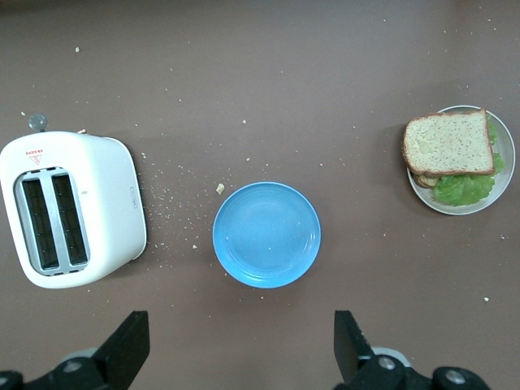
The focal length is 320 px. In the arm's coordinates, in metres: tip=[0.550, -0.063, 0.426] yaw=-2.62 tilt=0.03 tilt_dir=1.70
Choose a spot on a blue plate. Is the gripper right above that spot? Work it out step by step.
Blue plate: pixel (266, 227)
Spot straight below the gripper: (260, 206)
Gap right in the image ≈ 0.011 m
Gap up in the image ≈ -0.042 m
Image right, in the arm's axes = (cos(yaw), sin(yaw)) = (cos(-2.62), sin(-2.62)) = (-0.867, -0.498)
Image up, in the arm's axes = (-sin(yaw), cos(yaw)) = (0.498, -0.867)
Move = gap right · image right + gap up · image up = 0.011 · (-0.867, -0.498) + (-0.042) · (0.498, -0.867) = (-0.030, 0.031) m
New position = tip + move = (0.550, -0.063) + (-0.030, 0.031) = (0.520, -0.032) m
Length of the move = √((-0.030)² + 0.031²) = 0.043 m
Lined up (within 0.02 m)? 0.043 ≥ 0.02, so no
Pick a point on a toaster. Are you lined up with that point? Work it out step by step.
Toaster: pixel (71, 187)
Spot straight below the gripper: (260, 206)
Gap right in the image ≈ -0.266 m
Gap up in the image ≈ 0.050 m
Image right, in the arm's axes = (cos(yaw), sin(yaw)) = (cos(-2.62), sin(-2.62)) = (-0.867, -0.498)
Image up, in the arm's axes = (-sin(yaw), cos(yaw)) = (0.498, -0.867)
Move = gap right · image right + gap up · image up = -0.266 · (-0.867, -0.498) + 0.050 · (0.498, -0.867) = (0.256, 0.089) m
New position = tip + move = (0.550, -0.063) + (0.256, 0.089) = (0.806, 0.026) m
Length of the move = √(0.256² + 0.089²) = 0.271 m
Lined up (within 0.02 m)? 0.271 ≥ 0.02, so no
